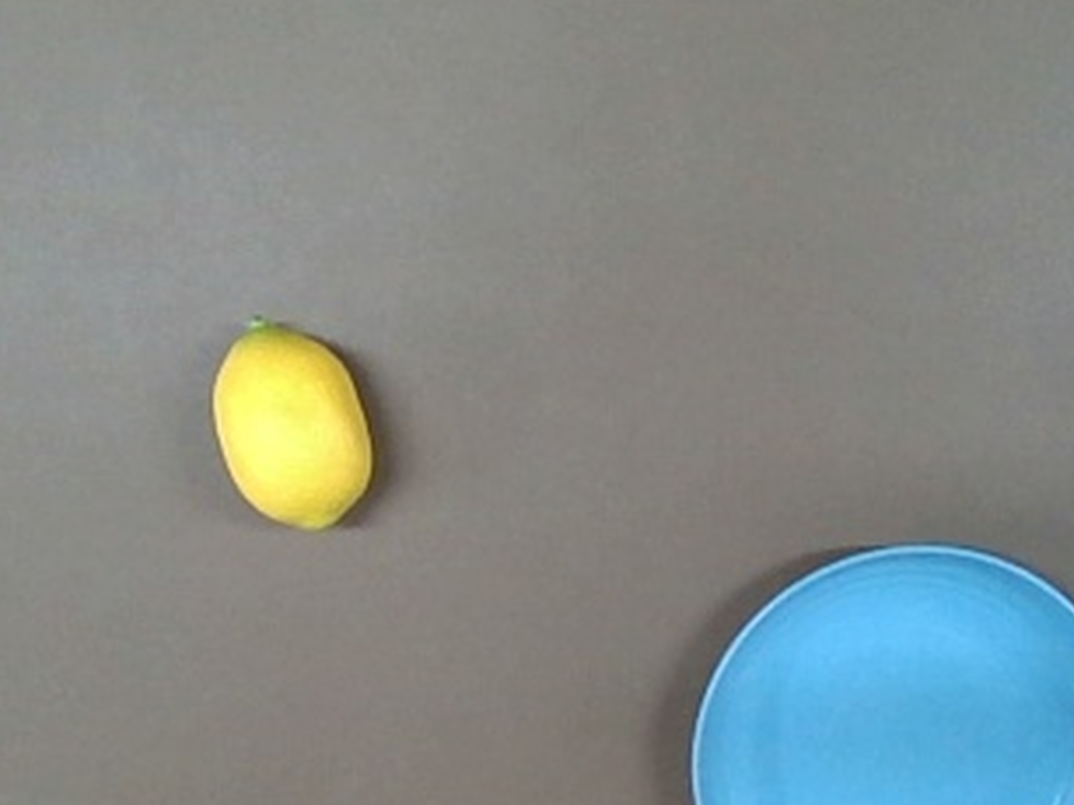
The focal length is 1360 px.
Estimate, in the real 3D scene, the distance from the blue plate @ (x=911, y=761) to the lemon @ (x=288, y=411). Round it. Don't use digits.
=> Thirteen inches
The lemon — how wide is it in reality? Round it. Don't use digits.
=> Two inches
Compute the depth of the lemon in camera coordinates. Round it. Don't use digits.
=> Twenty-two inches
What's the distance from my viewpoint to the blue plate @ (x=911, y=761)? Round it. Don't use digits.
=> Twenty-five inches
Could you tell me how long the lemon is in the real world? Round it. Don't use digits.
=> Four inches
